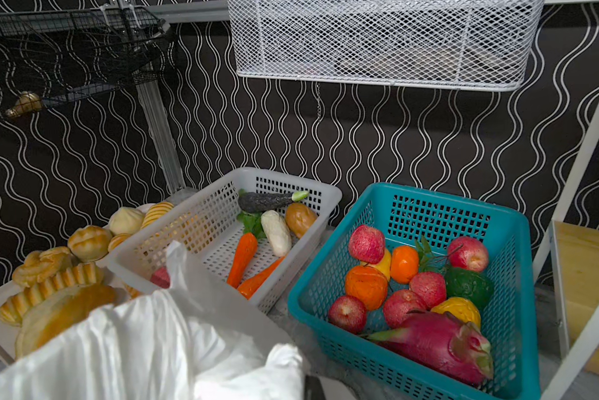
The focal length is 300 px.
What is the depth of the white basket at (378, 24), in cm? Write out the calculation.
Real size ≈ 37.2 cm
Edge pixels: (231, 26), (536, 26)
Size in pixels = 536 - 231 = 305 px
Depth = focal length * real size / size in pixels = 300 * 37.2 / 305 = 36.6 cm
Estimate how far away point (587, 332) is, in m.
0.216
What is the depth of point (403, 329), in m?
0.354
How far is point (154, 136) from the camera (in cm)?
80.4
